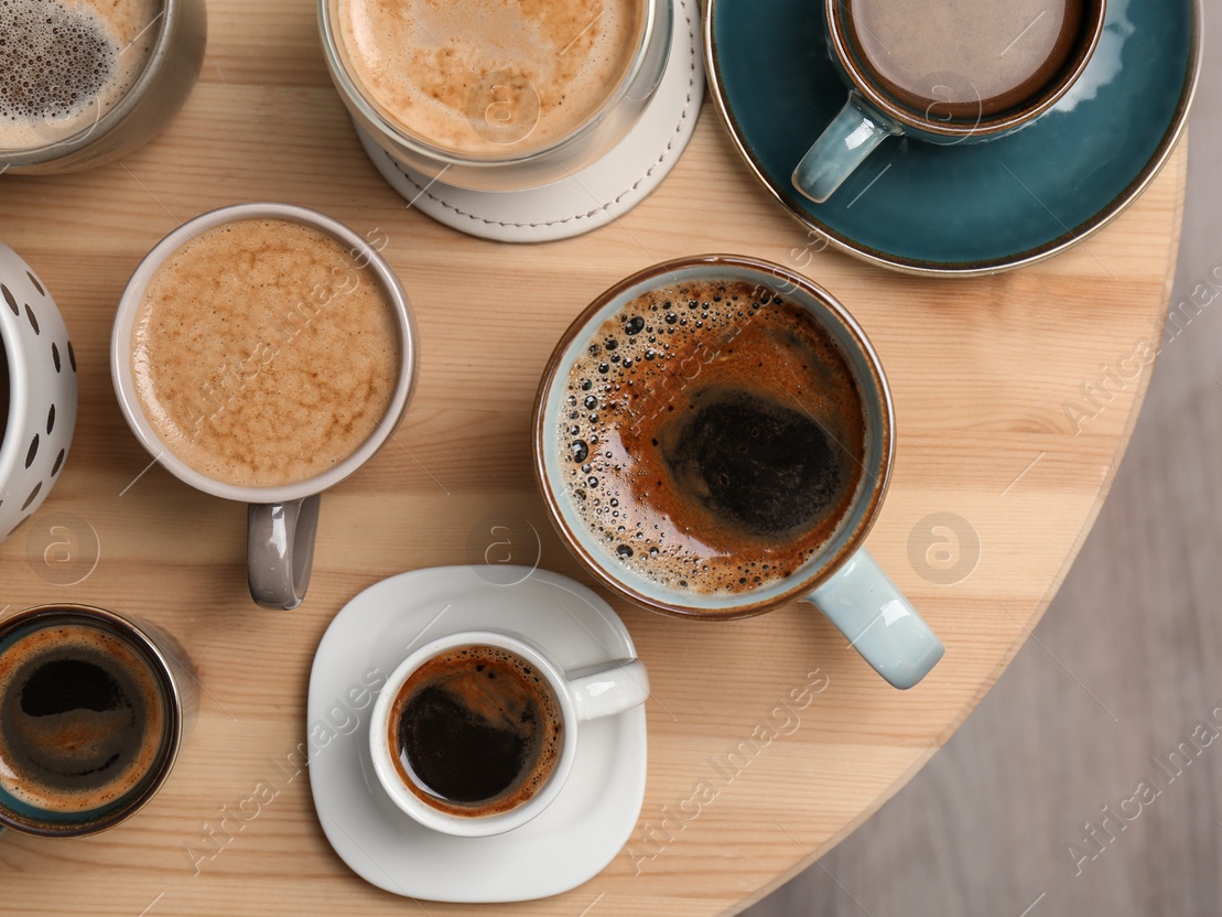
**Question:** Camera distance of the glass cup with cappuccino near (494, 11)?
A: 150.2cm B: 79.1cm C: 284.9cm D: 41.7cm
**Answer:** D: 41.7cm

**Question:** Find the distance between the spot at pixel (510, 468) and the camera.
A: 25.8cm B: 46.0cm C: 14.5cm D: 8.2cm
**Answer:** B: 46.0cm

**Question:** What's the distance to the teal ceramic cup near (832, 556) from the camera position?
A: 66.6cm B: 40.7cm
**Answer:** B: 40.7cm

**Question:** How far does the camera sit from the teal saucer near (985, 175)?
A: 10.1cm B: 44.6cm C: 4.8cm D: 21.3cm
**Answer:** B: 44.6cm

